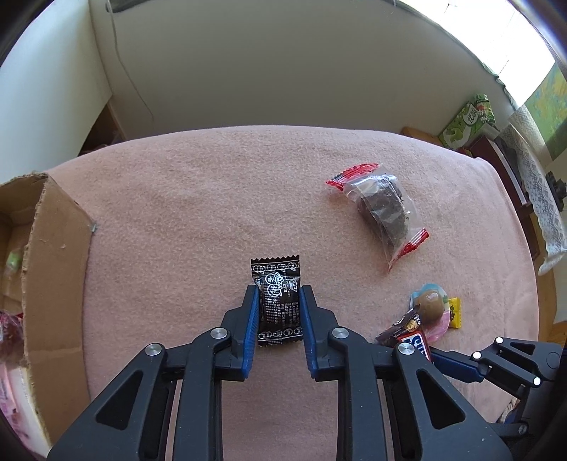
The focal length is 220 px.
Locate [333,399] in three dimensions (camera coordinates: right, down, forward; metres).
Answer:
(0.035, 0.104, 0.108)

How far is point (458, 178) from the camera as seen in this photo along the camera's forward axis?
203 mm

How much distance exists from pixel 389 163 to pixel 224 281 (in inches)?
7.22

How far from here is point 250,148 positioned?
16.6 centimetres

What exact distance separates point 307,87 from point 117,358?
639 millimetres

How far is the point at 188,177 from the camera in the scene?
0.15 metres

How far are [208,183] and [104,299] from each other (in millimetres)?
113

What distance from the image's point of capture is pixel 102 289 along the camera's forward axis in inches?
4.30

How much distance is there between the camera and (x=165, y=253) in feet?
0.42

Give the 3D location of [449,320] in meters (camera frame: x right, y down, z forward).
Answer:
(0.133, 0.067, 0.123)

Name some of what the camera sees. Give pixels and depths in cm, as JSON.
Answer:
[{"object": "small black candy packet", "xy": [278, 304], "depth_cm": 11.5}, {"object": "pink counter", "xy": [198, 212], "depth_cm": 14.0}]

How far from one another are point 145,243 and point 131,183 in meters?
0.06

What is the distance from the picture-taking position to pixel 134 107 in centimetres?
41.6

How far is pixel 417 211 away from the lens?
14.6cm

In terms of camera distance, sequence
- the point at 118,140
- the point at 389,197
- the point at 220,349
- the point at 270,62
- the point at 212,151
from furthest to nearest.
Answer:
1. the point at 118,140
2. the point at 270,62
3. the point at 212,151
4. the point at 389,197
5. the point at 220,349

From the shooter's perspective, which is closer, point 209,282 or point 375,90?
point 209,282

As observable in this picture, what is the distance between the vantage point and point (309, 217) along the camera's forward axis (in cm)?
15.1

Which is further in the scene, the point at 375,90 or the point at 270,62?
the point at 375,90
